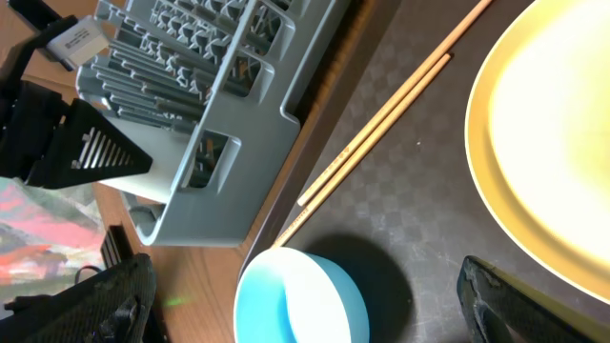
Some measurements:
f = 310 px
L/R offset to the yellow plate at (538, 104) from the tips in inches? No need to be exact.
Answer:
right 6in
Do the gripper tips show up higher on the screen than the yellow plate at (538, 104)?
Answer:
no
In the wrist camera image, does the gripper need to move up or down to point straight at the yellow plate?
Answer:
up
